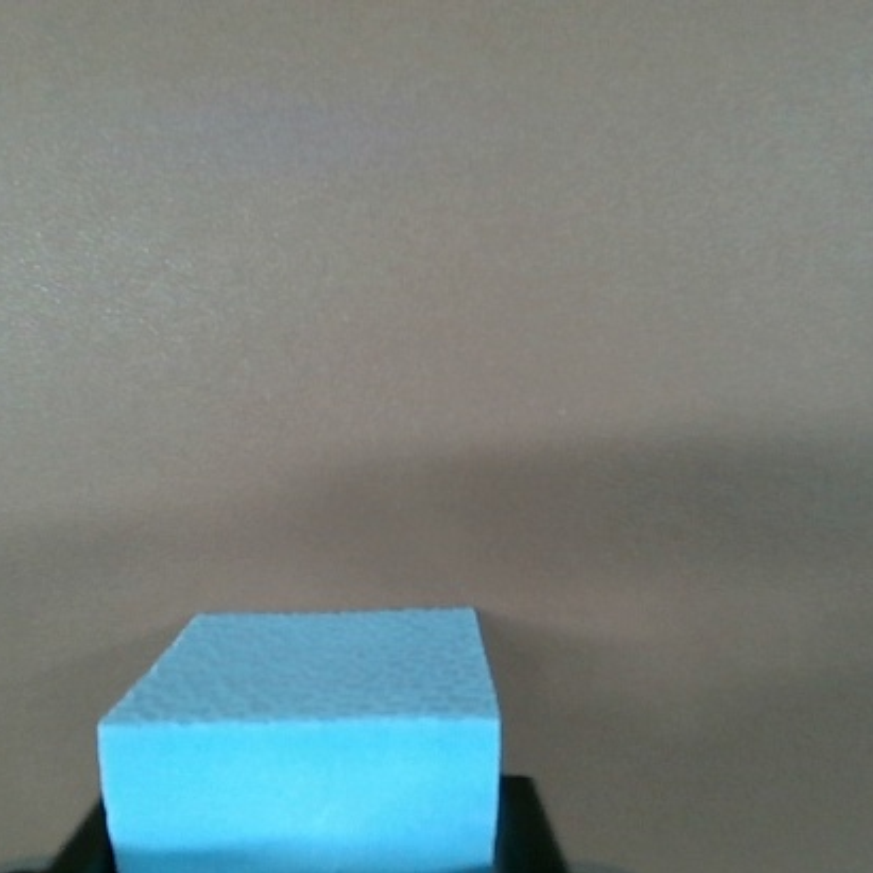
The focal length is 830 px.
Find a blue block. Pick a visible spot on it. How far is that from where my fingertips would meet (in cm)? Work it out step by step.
Where the fingertips would meet: at (331, 812), depth ~ 16.4 cm
Blue block: at (302, 759), depth ~ 11.9 cm
Forward = object depth - fingertip depth = 11.9 - 16.4 = -4.5 cm
Right of the fingertips ~ -0.1 cm
Down from the fingertips ~ -2.4 cm
Total distance = sqrt(forward**2 + right**2 + down**2) = sqrt((-4.5)**2 + (-0.1)**2 + (-2.4)**2) = 5.1 cm
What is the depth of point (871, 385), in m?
0.16
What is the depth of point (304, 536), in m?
0.17
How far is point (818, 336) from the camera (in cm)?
16.2
